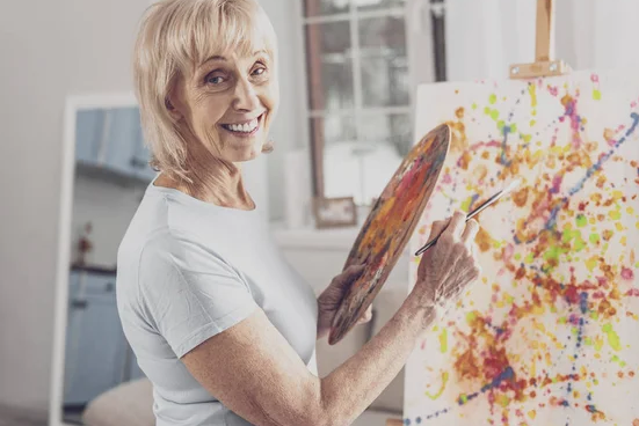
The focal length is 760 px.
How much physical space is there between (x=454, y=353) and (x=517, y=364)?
14 centimetres

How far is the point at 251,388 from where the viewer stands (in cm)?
108

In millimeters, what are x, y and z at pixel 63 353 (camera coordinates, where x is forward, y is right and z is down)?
(3402, -1136, 625)

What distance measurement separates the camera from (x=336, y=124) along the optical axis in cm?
351

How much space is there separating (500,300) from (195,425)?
74 centimetres

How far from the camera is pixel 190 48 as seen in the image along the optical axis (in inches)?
44.6

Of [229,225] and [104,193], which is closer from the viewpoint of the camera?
[229,225]

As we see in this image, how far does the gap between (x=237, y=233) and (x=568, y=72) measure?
82cm

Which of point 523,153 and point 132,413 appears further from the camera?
point 132,413

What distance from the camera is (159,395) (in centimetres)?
124

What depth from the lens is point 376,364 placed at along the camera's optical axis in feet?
3.82

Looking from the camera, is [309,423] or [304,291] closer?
[309,423]

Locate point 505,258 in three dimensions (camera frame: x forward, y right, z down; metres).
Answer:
(1.62, 0.39, 0.10)

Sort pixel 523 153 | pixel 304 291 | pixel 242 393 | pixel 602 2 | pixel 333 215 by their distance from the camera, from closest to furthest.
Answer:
pixel 242 393
pixel 304 291
pixel 523 153
pixel 602 2
pixel 333 215

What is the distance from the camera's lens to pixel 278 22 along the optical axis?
136 inches

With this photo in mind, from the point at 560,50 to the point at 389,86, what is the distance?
1152mm

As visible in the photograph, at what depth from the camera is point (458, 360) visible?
163cm

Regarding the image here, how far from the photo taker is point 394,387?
265cm

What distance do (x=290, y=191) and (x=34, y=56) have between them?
140cm

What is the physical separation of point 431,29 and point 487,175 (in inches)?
52.5

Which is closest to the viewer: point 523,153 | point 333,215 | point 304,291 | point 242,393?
point 242,393

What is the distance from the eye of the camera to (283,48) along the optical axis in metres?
3.46

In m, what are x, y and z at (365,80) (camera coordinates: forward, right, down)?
(3.42, 0.21, -0.59)
